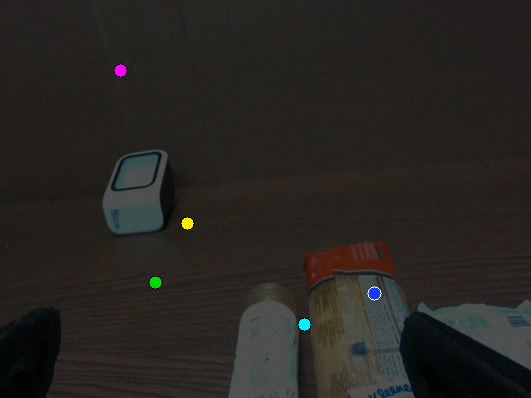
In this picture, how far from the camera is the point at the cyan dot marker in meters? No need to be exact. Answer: approximately 0.33 m
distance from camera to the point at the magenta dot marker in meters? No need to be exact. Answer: approximately 0.59 m
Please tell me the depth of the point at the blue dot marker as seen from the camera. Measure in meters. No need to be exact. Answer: approximately 0.30 m
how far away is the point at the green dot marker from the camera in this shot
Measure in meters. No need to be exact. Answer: approximately 0.41 m
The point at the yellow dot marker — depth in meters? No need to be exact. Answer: approximately 0.53 m
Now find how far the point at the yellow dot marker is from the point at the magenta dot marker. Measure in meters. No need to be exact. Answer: approximately 0.29 m
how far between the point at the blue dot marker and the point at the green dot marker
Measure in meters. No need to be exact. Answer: approximately 0.25 m
